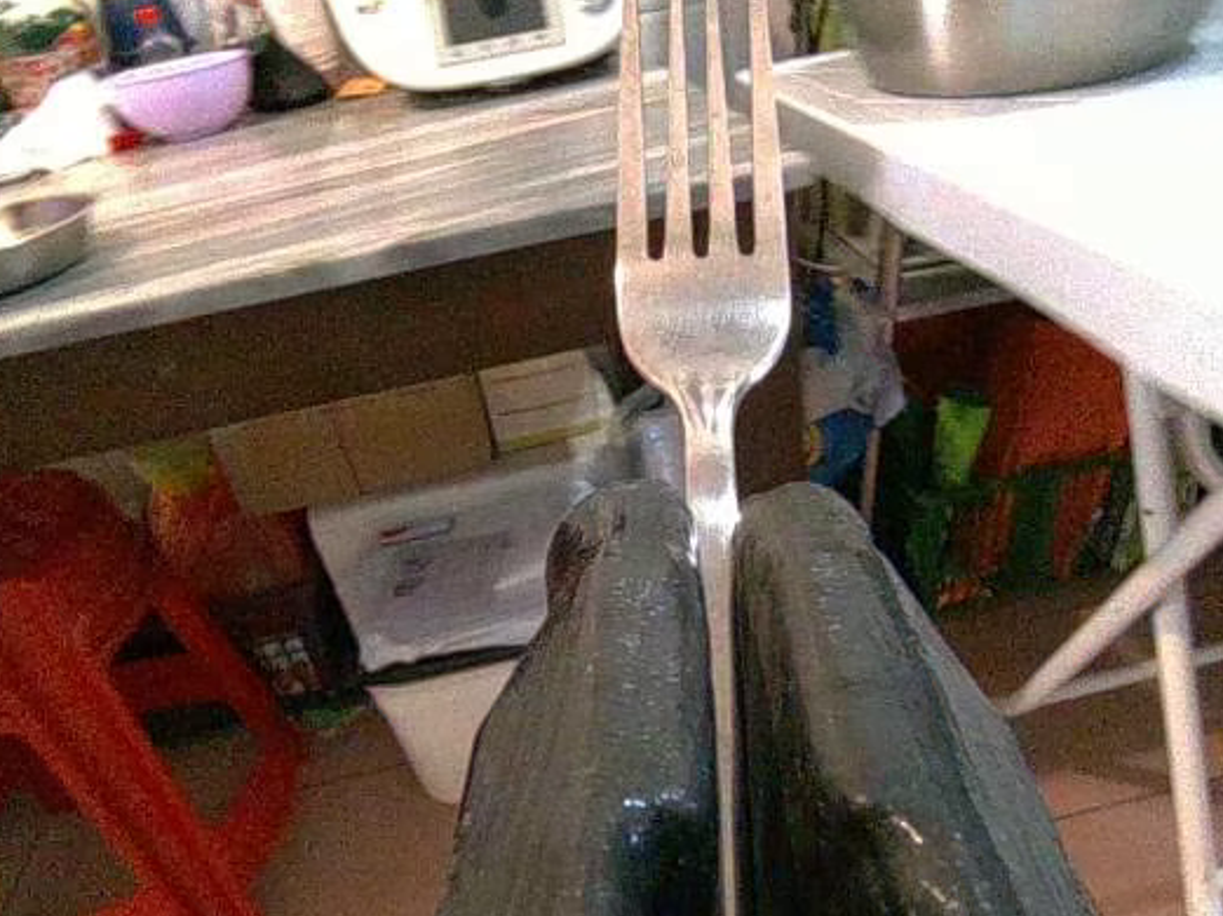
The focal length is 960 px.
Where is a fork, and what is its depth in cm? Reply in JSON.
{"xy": [703, 320], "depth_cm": 12.0}
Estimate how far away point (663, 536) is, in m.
0.09
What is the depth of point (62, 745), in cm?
79.6
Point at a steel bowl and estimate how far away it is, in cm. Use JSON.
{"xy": [954, 15], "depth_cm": 55.5}
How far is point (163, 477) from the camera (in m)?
1.11
